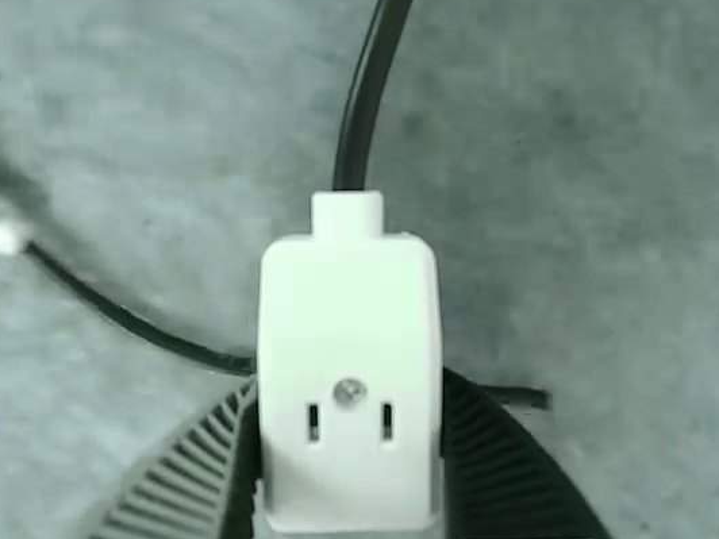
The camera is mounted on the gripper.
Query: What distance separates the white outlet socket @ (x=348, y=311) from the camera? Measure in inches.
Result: 4.0 in.
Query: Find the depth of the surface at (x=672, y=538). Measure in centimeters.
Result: 17.7 cm.
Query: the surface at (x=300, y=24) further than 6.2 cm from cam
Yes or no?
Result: Yes.
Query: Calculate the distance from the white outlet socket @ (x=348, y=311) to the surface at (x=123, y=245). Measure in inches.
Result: 2.9 in.
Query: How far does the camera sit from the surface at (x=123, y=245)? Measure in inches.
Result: 5.8 in.
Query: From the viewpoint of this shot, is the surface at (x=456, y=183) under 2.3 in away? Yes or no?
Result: No.
